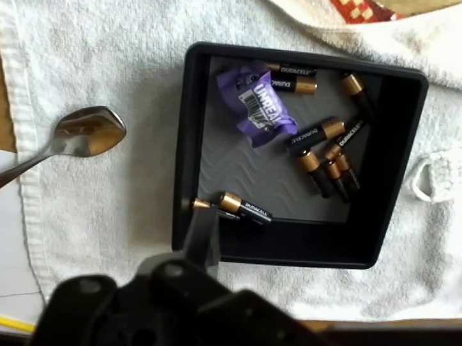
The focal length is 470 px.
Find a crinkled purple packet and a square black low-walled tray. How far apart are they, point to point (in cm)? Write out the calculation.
Crinkled purple packet: pixel (251, 100), depth ≈ 34.0 cm
Square black low-walled tray: pixel (325, 232), depth ≈ 42.1 cm
Offset across the image ≈ 12.6 cm
Depth offset = 42.1 - 34.0 = 8.1 cm
Distance = √(offset across the image² + depth offset²) = √(12.6² + 8.1²) = 15.0 cm
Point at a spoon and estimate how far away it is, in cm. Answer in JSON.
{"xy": [90, 130], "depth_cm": 36.0}
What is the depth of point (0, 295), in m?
0.439
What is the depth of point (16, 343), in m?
0.457
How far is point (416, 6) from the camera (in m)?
0.355
